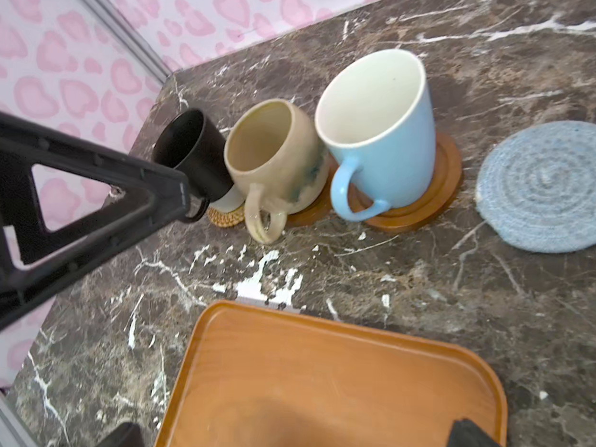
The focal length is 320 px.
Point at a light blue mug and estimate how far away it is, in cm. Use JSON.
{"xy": [373, 117], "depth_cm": 28.7}
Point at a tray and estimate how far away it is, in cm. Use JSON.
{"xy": [329, 405], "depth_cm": 27.7}
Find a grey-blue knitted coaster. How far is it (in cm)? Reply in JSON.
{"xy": [564, 178], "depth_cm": 24.6}
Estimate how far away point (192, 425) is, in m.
0.341
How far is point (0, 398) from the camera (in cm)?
58.6
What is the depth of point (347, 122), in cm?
27.8
